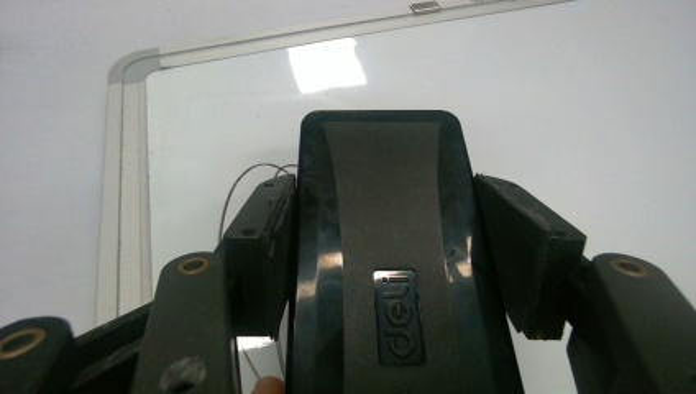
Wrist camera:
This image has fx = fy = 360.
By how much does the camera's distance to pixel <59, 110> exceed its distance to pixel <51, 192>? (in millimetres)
28 mm
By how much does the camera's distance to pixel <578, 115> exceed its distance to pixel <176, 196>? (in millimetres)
33 mm
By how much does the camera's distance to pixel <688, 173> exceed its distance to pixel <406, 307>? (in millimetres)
89 mm
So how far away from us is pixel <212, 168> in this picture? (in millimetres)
157 mm
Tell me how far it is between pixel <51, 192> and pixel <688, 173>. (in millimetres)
286 mm
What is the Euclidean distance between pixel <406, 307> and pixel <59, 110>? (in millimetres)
201 mm
